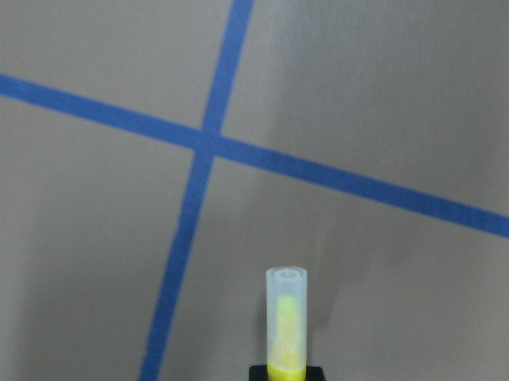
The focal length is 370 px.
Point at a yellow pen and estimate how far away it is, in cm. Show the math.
Location: (287, 282)
Edge pixels: (267, 323), (306, 323)
Size in pixels = 306 - 267 = 39 px
Actual size: about 1.6 cm
Depth = focal length * actual size / size in pixels = 370 * 1.6 / 39 = 15.2 cm
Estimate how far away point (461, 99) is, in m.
0.175
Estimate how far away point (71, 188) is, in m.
0.183
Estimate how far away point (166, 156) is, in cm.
18.0
